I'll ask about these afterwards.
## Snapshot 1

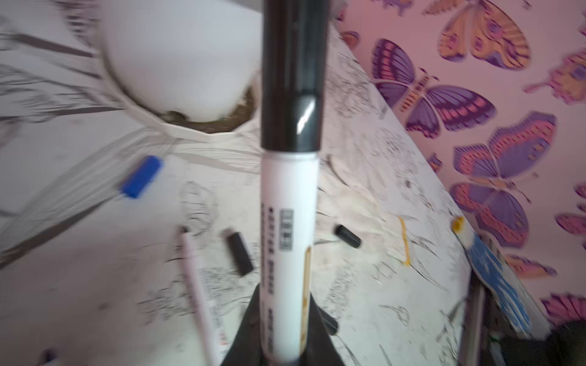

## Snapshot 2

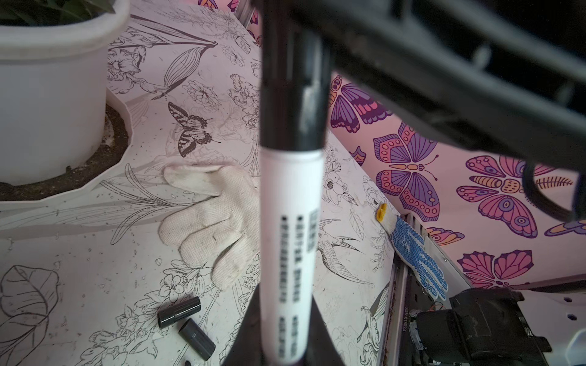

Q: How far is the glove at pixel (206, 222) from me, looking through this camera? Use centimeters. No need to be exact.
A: 24
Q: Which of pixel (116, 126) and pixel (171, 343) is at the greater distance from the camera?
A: pixel (116, 126)
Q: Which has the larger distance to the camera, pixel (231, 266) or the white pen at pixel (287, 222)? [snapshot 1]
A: pixel (231, 266)
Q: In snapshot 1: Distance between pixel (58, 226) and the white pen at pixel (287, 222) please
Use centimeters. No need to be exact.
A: 17
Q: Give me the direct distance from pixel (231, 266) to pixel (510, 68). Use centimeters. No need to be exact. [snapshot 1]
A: 64
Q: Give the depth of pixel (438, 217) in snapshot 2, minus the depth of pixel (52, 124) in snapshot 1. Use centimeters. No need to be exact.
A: 40
